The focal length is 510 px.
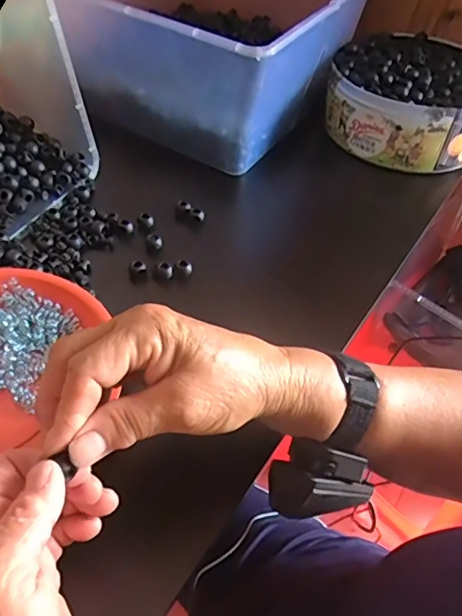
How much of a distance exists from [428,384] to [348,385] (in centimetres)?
6.7

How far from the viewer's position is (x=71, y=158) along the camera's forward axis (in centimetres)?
51.7

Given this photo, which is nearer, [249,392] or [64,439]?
[64,439]

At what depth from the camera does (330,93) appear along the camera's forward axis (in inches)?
23.85

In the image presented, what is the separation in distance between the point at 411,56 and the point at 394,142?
12.2 centimetres

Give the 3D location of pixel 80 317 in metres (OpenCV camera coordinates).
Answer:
(-0.117, 0.008, 0.391)

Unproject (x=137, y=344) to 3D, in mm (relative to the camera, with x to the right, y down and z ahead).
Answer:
(-46, 18, 247)

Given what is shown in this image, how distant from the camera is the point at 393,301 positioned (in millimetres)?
771

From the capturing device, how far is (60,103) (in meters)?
0.532

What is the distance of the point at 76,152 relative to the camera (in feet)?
1.722

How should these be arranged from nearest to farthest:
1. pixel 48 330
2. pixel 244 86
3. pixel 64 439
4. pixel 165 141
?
pixel 64 439
pixel 48 330
pixel 244 86
pixel 165 141

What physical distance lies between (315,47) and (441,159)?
0.188 meters

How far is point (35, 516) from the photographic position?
0.212 m

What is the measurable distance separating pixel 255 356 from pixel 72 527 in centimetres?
13.5

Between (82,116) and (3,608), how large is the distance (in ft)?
1.440

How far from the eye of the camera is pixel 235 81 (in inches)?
18.62

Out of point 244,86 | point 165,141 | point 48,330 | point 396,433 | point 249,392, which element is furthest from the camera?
point 165,141

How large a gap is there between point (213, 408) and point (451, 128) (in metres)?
0.458

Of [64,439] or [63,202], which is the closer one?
[64,439]

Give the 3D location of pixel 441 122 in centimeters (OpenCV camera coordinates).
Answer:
(21.9, -19.3, 55.0)

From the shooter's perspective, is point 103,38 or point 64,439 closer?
point 64,439

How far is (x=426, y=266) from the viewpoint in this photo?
0.960 meters

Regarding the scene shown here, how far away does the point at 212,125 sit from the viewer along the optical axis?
0.532 m
